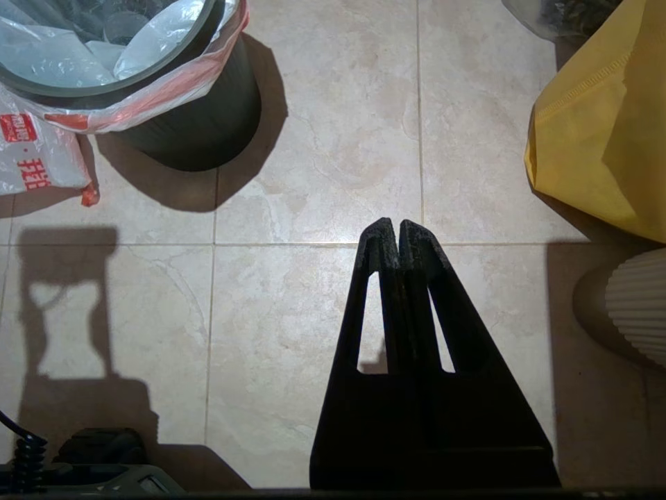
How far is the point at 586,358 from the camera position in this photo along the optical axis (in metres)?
0.602

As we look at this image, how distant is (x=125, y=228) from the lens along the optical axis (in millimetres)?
679

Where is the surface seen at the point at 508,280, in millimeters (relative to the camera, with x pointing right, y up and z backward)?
(251, -43, -625)

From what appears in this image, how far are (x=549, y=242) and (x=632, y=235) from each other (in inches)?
4.91

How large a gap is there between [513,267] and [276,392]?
37.9cm

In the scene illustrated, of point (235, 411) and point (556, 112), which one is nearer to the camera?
point (556, 112)

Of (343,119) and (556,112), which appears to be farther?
(343,119)

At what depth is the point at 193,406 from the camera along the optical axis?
63.3 centimetres

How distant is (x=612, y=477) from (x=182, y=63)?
0.724 m

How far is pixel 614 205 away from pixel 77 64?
596mm

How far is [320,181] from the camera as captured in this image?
2.188ft

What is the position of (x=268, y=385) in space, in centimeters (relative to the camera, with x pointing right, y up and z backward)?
(-8.9, -18.9, -62.9)

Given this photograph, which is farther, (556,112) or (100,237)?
(100,237)

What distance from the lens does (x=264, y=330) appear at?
2.104ft

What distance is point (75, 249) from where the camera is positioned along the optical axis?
680 millimetres

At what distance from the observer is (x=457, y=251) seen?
63.6 centimetres

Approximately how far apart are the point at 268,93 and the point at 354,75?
0.136m

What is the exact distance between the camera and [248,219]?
0.667 metres

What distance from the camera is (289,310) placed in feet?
2.108

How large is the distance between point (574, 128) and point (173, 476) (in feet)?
2.277

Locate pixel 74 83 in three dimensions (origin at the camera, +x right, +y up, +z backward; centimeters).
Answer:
(-23.3, 15.0, -41.7)
